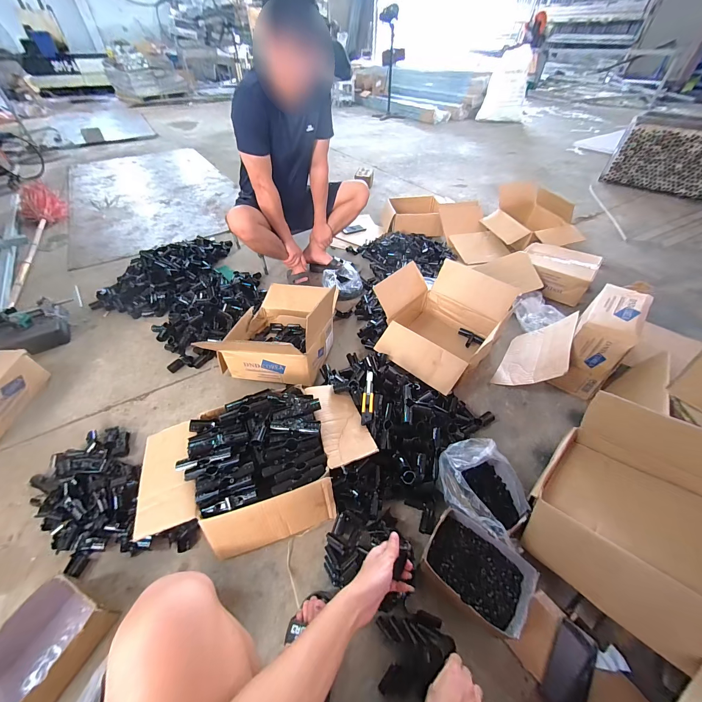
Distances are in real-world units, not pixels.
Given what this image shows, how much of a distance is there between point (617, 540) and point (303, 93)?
5.527ft

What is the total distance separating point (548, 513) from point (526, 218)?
2084 millimetres

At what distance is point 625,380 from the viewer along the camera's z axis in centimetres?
103.5

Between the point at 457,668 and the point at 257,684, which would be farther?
the point at 457,668

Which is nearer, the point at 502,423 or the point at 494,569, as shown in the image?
the point at 494,569

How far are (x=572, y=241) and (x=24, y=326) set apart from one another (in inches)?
111.51

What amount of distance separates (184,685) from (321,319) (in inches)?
32.97

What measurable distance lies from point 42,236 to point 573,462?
3075 mm

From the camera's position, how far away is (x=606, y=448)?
875mm

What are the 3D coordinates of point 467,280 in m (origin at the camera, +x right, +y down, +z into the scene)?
(0.471, -0.284, 1.195)

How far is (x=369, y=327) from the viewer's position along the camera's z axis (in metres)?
1.25

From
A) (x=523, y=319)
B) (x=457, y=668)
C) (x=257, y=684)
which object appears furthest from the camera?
(x=523, y=319)

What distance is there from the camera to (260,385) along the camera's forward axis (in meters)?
1.11

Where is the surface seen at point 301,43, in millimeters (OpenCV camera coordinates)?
(-167, -1041, 1001)

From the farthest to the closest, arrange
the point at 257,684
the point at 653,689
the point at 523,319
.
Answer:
the point at 523,319
the point at 653,689
the point at 257,684

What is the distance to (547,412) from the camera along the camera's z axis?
1026 mm

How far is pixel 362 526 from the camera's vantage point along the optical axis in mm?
742

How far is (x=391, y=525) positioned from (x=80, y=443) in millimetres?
957

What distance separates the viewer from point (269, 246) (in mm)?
1340

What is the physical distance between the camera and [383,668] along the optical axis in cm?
58.2

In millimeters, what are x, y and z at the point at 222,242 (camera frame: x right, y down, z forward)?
(-814, -688, 1869)

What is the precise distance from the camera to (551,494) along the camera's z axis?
2.602ft

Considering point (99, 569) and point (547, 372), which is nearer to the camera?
point (99, 569)
